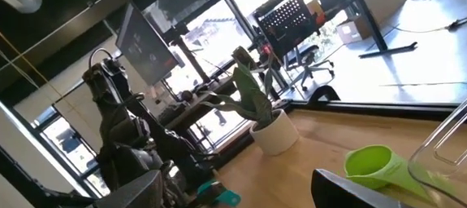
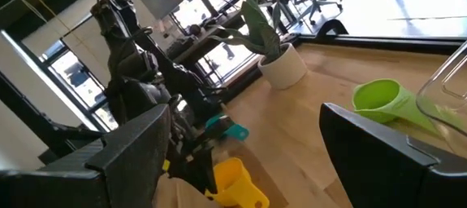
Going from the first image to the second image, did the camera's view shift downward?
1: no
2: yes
2: yes
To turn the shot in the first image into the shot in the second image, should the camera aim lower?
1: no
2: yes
2: yes
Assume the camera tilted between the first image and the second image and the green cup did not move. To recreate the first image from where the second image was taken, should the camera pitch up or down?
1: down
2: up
2: up
